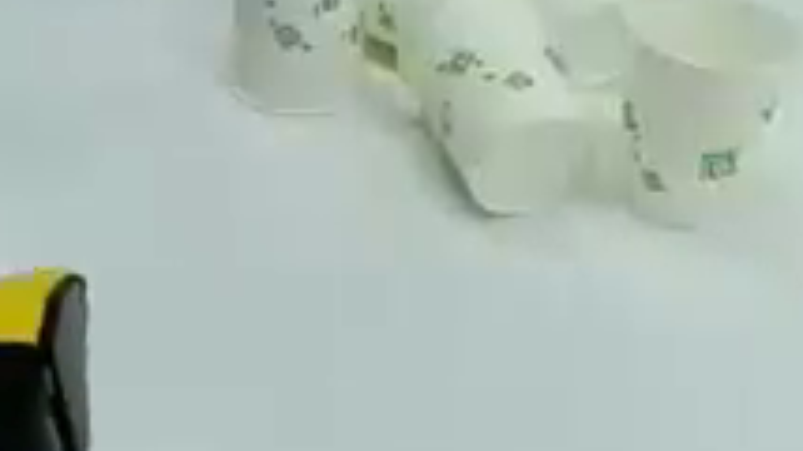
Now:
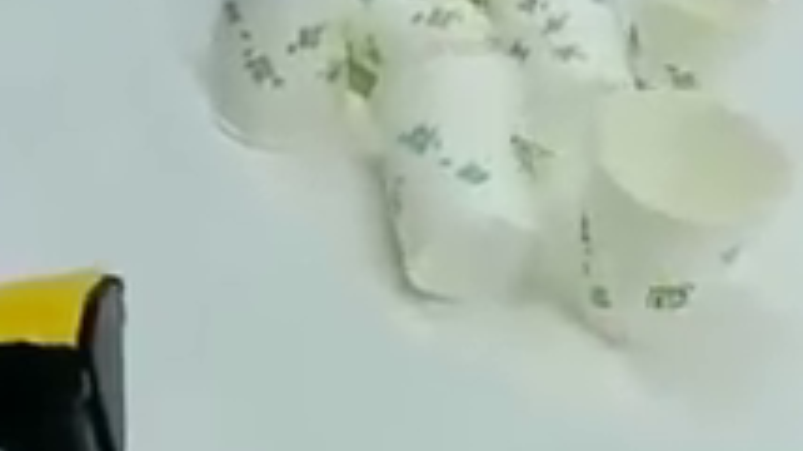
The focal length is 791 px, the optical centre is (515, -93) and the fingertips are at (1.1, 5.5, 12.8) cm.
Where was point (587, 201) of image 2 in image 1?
[629, 88]
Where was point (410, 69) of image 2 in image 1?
[431, 14]
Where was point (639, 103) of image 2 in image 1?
out of view
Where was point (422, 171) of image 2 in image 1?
[467, 89]
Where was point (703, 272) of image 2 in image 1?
[747, 134]
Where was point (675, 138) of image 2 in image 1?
[702, 17]
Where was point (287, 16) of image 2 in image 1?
out of view
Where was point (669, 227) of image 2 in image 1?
[715, 84]
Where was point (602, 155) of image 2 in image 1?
[640, 38]
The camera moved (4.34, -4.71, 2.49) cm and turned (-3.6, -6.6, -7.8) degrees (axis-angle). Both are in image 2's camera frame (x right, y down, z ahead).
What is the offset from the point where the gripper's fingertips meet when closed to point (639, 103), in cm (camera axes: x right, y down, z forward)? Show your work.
In image 1: out of view, so can't triangulate
Estimated depth ≈ 29.1 cm
Right of the camera ≈ 4.7 cm
Down from the camera ≈ 7.4 cm
From the fingertips = (right, down, depth) − fingertips = (4.7, 7.4, 29.1) − (1.1, 5.5, 12.8) = (3.6, 1.9, 16.3) cm
Would closing now pinch that exact spot? no
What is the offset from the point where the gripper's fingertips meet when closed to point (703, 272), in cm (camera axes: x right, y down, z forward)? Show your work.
In image 1: (747, 134)
Lens distortion: too large to triangulate
Estimated depth ≈ 25.5 cm
Right of the camera ≈ 6.7 cm
Down from the camera ≈ 13.0 cm
From the fingertips = (right, down, depth) − fingertips = (6.7, 13.0, 25.5) − (1.1, 5.5, 12.8) = (5.6, 7.5, 12.7) cm
Would closing now pinch that exact spot? no
